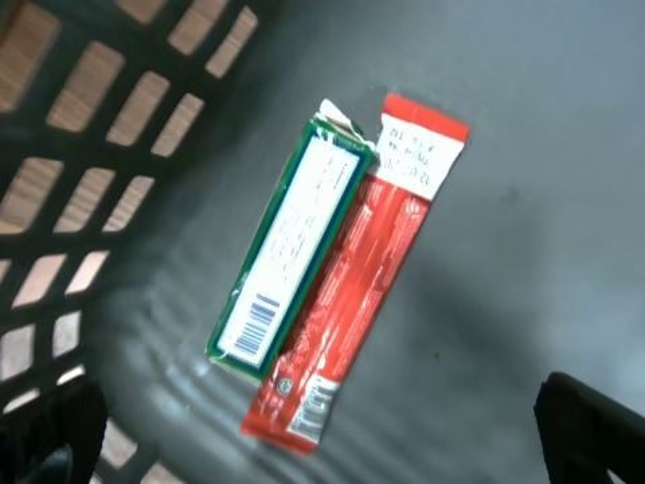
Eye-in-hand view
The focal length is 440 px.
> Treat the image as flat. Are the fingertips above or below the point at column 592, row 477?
above
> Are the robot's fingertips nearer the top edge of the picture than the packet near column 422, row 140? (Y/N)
N
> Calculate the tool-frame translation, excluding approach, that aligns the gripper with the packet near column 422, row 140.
right 1.5 inches and up 1.3 inches
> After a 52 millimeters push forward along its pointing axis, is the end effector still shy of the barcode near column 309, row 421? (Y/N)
Y
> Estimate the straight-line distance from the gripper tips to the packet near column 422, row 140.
4.4 inches
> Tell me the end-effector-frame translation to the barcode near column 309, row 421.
left 0.2 inches, down 3.2 inches and forward 2.6 inches
